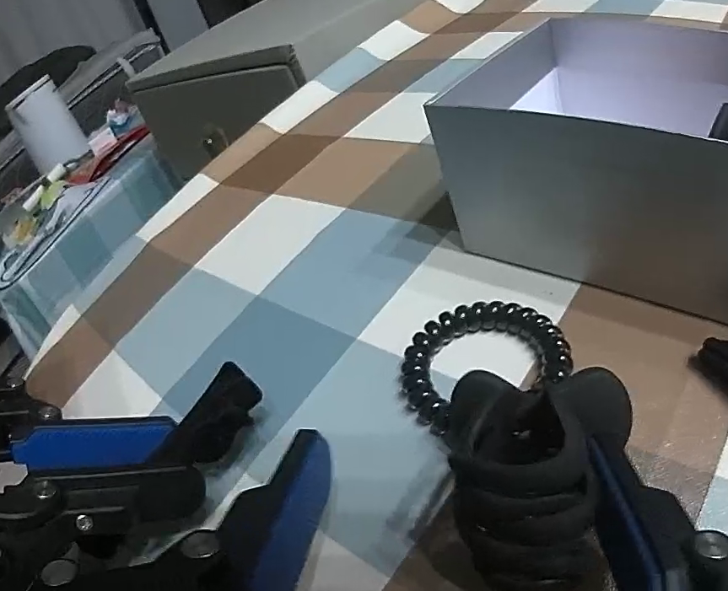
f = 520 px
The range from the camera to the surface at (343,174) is 28.3 centimetres.
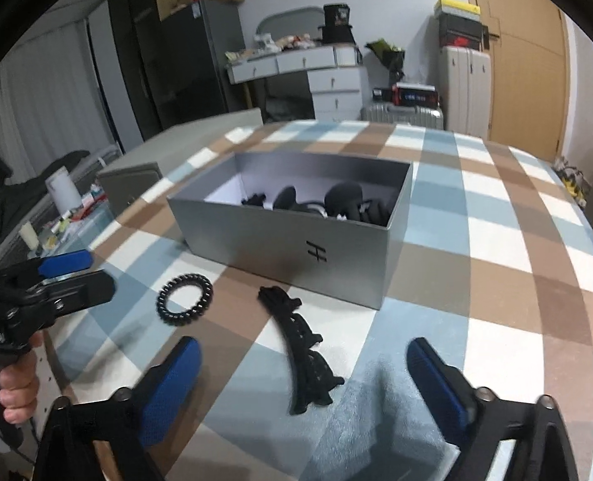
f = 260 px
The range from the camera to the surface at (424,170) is 30.5 centimetres.
